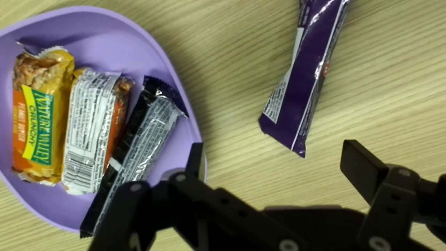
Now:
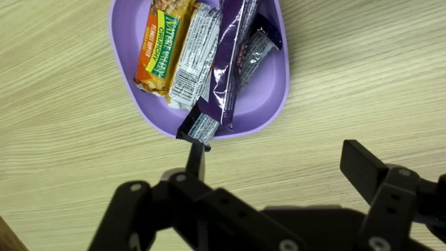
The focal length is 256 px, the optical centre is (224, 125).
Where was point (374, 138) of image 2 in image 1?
[317, 198]
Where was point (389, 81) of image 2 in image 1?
[320, 136]
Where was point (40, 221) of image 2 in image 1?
out of view
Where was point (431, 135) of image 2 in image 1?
hidden
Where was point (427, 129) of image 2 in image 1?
hidden
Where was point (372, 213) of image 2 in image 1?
on the gripper
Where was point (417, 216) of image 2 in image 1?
on the gripper
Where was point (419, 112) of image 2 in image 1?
hidden
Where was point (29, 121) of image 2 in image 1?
out of view
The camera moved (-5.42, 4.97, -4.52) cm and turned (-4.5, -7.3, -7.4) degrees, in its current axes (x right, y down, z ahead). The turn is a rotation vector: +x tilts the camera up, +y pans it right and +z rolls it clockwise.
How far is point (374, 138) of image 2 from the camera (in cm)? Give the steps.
In image 1: (317, 198)
Lens distortion: small
With the camera's turn undone = (317, 198) rotated by (4.5, 7.3, 7.4) degrees = (344, 194)
Parallax in y = 194 − 138 = 56 px
Pixels from centre = 194 − 125 = 69 px
Depth = (focal length × move down − pixels from centre × move ahead) ÷ parallax = (256 × 4.97 − 69 × (-4.52)) ÷ 56 = (1272.32 − (-311.88)) ÷ 56 = 1584.2 ÷ 56 = 28.3 cm
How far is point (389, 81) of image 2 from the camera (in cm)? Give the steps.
In image 1: (320, 136)
Lens distortion: small
With the camera's turn undone = (320, 136) rotated by (4.5, 7.3, 7.4) degrees = (358, 131)
Parallax in y = 131 − 81 = 50 px
Pixels from centre = 131 − 125 = 6 px
Depth = (focal length × move down − pixels from centre × move ahead) ÷ parallax = (256 × 4.97 − 6 × (-4.52)) ÷ 50 = (1272.32 − (-27.12)) ÷ 50 = 1299.44 ÷ 50 = 26.0 cm
